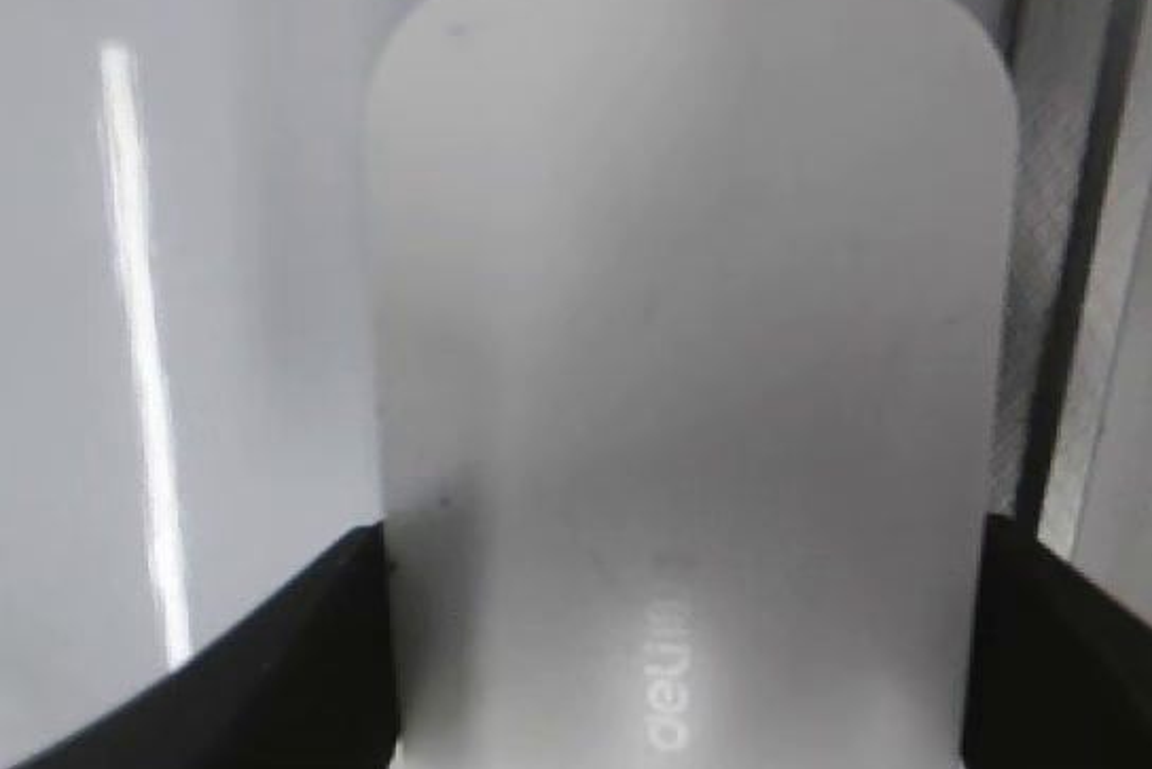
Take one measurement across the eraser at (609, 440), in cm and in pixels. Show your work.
True size ≈ 6.0 cm
Edges: (382, 440), (987, 440)
Size in pixels = 987 − 382 = 605 px
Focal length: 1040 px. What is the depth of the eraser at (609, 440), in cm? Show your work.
Distance from the camera = focal length × true size / size in pixels = 1040 × 6.0 / 605 = 10.3 cm
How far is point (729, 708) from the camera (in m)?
0.11
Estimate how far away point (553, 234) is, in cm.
9.8
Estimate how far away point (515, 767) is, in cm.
11.1
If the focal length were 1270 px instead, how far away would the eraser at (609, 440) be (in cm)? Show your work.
Distance from the camera = focal length × true size / size in pixels = 1270 × 6.0 / 605 = 12.6 cm
